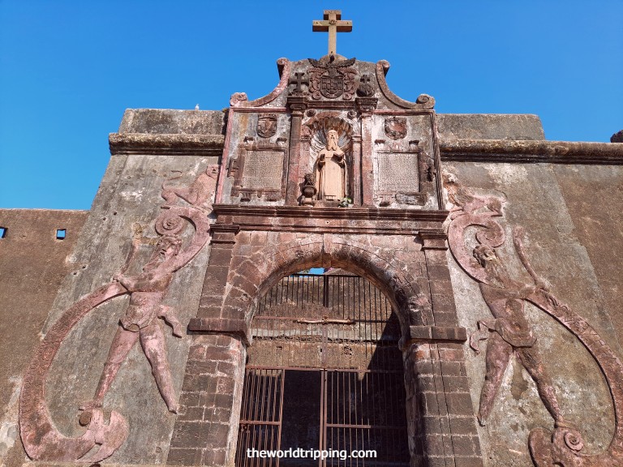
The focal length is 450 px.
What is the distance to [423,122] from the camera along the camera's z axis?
318 inches

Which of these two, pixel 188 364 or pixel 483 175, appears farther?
pixel 483 175

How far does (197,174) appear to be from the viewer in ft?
26.0

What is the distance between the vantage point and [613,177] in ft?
26.4

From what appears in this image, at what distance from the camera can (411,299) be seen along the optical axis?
651 cm

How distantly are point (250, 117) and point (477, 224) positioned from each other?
4.41 metres

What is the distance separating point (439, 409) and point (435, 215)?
9.48ft

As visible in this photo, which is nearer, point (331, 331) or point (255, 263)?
point (255, 263)

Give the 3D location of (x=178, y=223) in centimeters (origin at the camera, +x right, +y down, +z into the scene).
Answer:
(-219, -17, 736)

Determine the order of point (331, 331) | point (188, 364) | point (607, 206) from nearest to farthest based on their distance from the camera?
1. point (188, 364)
2. point (607, 206)
3. point (331, 331)

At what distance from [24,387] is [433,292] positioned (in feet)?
19.0

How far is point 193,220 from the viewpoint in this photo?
7.34 m

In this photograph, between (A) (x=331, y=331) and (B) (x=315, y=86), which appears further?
(A) (x=331, y=331)

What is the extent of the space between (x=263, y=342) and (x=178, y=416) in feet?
18.9

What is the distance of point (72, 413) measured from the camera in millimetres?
5891

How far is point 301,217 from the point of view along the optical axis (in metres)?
7.16

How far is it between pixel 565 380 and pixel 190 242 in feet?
19.0

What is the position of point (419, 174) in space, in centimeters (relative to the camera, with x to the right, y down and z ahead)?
(182, -99, 755)

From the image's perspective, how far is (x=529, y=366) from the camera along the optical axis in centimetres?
614

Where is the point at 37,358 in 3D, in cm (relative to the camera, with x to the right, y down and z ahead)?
(-383, 175, 628)

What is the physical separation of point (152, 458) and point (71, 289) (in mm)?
2866

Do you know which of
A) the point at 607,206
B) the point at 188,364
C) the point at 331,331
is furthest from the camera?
the point at 331,331

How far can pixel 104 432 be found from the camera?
574 cm
